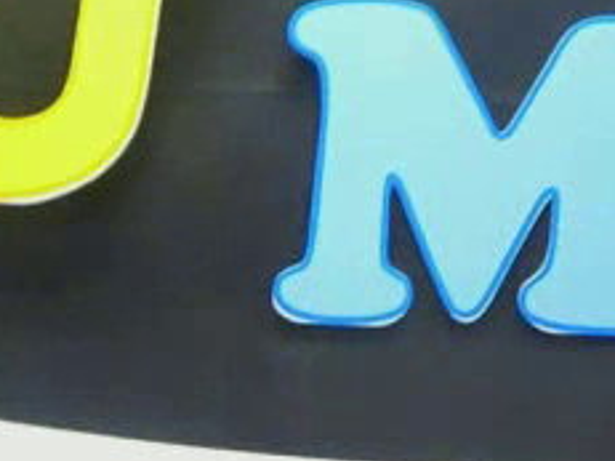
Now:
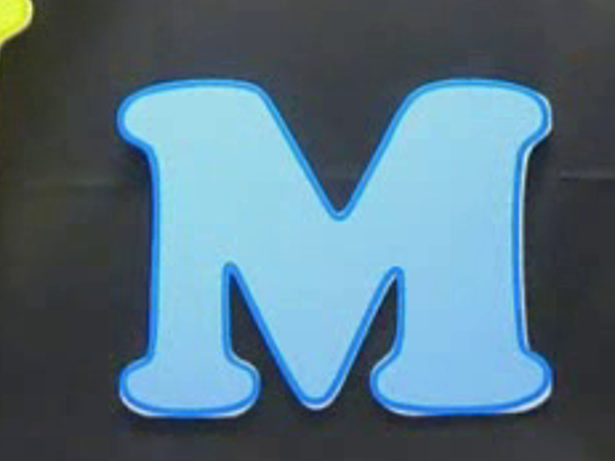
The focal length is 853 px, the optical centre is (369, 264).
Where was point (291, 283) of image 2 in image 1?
[450, 198]
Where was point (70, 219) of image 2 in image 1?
[231, 124]
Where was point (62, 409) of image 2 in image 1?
[213, 312]
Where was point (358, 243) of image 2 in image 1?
[517, 163]
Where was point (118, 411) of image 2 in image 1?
[269, 316]
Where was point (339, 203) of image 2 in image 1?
[501, 124]
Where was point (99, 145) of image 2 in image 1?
[265, 54]
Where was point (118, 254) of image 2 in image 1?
[280, 160]
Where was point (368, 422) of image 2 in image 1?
[514, 338]
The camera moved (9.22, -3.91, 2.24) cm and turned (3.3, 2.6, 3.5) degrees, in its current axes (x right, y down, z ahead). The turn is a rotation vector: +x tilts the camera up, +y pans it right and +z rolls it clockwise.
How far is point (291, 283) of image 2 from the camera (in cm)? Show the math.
In image 1: (450, 198)
Lens distortion: too large to triangulate
Depth by eye ≈ 65.1 cm
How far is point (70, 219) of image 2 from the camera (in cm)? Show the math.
In image 1: (231, 124)
Lens distortion: too large to triangulate
Depth by eye ≈ 64.4 cm
